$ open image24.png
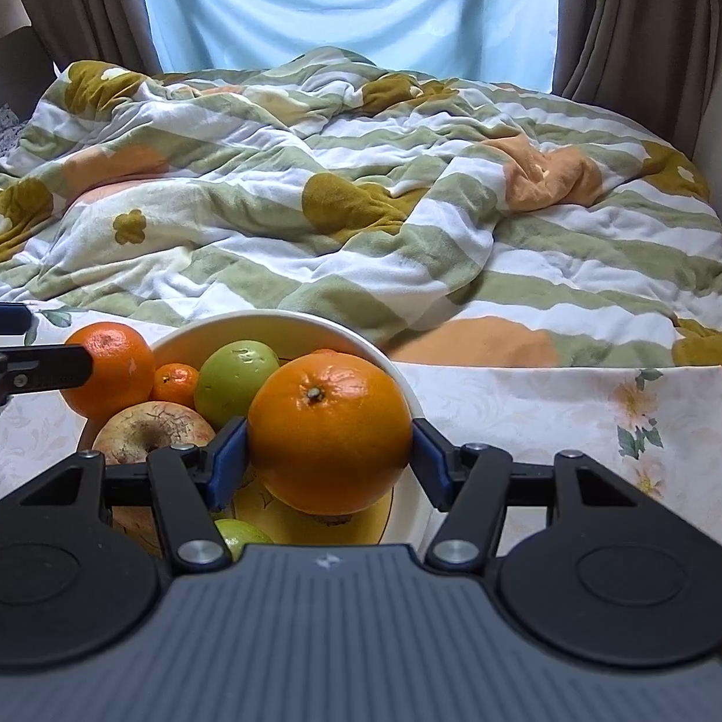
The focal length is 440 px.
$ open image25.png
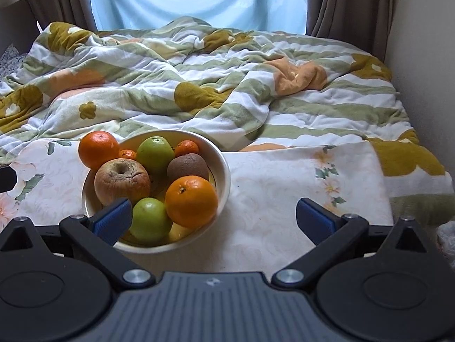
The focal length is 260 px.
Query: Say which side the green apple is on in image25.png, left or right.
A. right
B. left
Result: B
